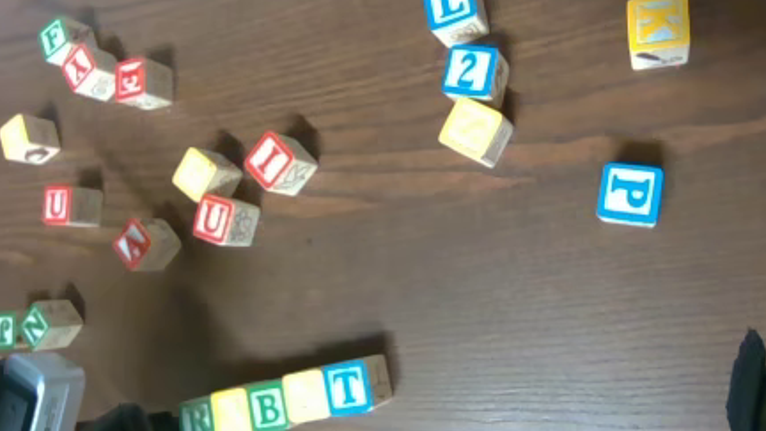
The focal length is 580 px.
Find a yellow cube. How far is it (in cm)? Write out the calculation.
Pixel: (476, 135)
Edge pixels: (449, 117), (505, 145)
Apparent span = √((505 - 449)² + (145 - 117)²) = 63 px
Physical span ≈ 3.7 cm
Distance = focal length · physical span / apparent span = 580 · 3.7 / 63 = 34.1 cm
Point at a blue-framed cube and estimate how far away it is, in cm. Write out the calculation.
Pixel: (630, 201)
Edge pixels: (599, 190), (659, 198)
Apparent span = √((659 - 599)² + (198 - 190)²) = 61 px
Physical span ≈ 3.0 cm
Distance = focal length · physical span / apparent span = 580 · 3.0 / 61 = 28.5 cm
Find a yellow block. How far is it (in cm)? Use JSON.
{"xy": [227, 401], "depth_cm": 38.3}
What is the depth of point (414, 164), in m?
0.380
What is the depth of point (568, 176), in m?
0.342
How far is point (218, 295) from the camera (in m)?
0.429
